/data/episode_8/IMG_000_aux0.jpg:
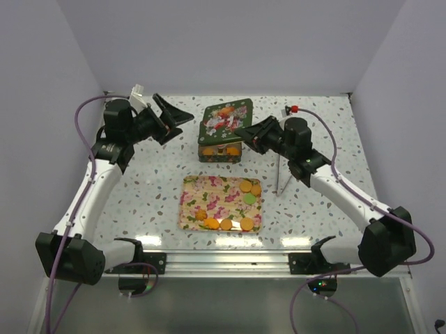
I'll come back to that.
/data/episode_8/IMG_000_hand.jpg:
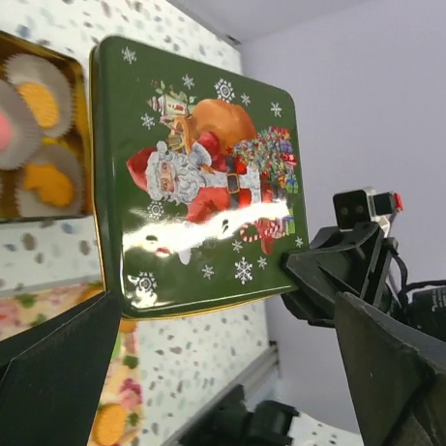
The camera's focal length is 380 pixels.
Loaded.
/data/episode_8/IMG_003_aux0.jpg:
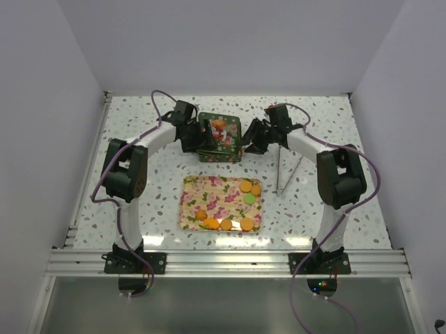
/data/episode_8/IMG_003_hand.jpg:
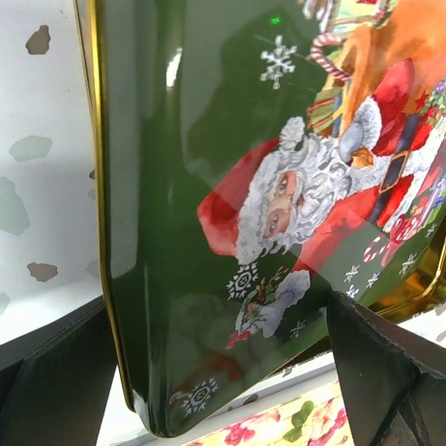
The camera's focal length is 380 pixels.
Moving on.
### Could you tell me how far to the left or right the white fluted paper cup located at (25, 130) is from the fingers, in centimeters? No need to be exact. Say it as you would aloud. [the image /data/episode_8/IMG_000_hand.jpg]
Left by twenty-one centimetres

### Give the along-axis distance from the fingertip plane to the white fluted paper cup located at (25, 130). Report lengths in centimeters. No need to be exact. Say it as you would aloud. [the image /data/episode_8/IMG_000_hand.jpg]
Twenty-five centimetres

